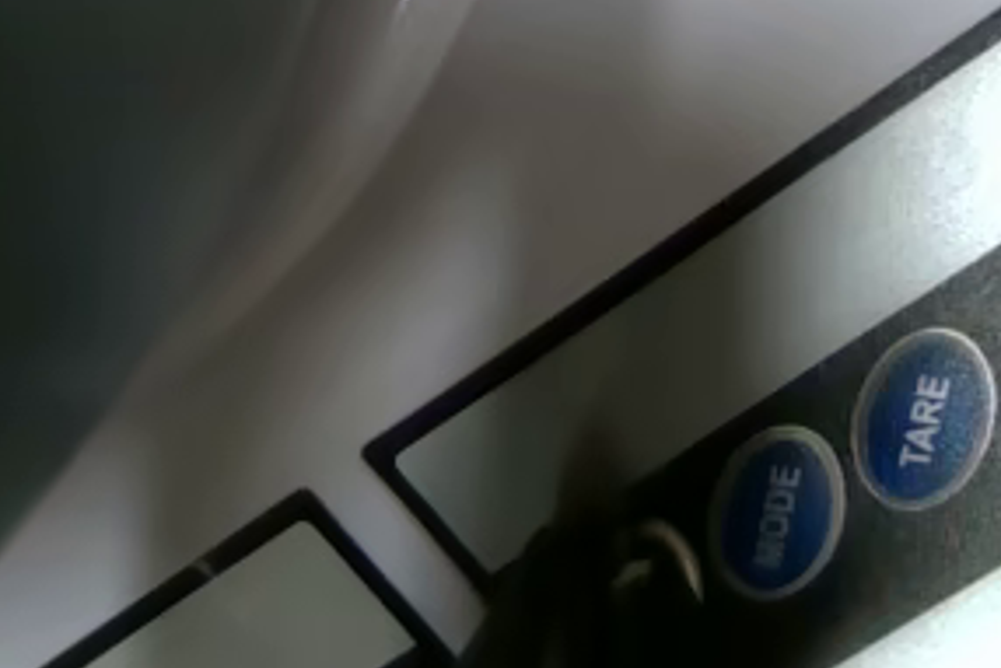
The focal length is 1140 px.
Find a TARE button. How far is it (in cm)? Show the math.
Pixel: (925, 414)
Edge pixels: (855, 419), (992, 419)
Size in pixels = 992 - 855 = 137 px
True size: about 1.1 cm
Depth = focal length * true size / size in pixels = 1140 * 1.1 / 137 = 9.2 cm
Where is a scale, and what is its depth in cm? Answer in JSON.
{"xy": [831, 253], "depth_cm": 8.8}
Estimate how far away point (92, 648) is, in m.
0.099
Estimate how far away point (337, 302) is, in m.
0.092
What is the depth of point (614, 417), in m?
0.092
